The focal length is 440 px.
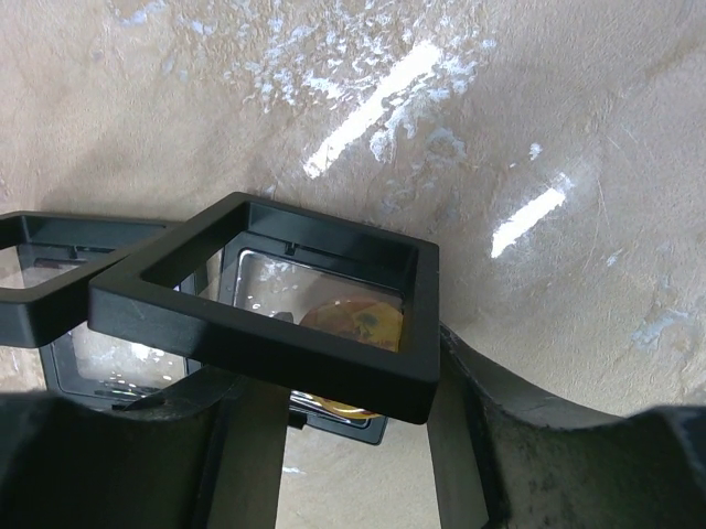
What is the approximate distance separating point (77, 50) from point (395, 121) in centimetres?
10.8

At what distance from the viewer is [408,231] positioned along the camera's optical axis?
0.476 feet

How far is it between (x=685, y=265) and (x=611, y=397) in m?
0.052

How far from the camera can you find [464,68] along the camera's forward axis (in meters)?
0.127

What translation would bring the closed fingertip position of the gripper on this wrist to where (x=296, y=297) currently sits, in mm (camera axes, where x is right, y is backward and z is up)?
(-22, -4, 9)

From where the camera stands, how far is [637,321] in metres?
0.145

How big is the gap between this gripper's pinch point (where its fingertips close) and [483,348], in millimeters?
47

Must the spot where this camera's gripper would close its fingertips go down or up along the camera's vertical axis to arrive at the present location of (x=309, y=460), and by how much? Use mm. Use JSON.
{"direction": "down", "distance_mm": 61}

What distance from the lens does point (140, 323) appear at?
8.2 centimetres

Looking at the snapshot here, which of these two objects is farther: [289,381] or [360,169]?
[360,169]

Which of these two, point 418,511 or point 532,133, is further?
point 418,511

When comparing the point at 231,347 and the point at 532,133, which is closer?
the point at 231,347

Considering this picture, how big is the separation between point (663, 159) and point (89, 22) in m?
0.184

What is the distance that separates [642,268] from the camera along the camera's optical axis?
0.457ft

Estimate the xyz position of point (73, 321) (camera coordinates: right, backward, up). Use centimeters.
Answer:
(-6.4, -9.6, -1.1)

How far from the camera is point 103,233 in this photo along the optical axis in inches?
5.86

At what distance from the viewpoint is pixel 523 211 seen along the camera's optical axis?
0.454ft

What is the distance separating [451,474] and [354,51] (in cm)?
11.8

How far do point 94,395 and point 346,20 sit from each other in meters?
0.171

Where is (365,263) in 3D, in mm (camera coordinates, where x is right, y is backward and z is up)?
(1, -142, 2)

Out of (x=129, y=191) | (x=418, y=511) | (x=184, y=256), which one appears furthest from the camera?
(x=418, y=511)

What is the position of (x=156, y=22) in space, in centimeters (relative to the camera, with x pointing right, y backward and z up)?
(-6.5, -13.4, 7.8)

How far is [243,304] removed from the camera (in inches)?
6.11

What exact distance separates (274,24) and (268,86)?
0.018m

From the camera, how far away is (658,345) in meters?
0.146

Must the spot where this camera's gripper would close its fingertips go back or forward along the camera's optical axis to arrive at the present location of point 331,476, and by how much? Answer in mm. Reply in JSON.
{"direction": "forward", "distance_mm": 33}

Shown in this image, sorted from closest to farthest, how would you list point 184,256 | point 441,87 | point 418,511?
point 184,256, point 441,87, point 418,511
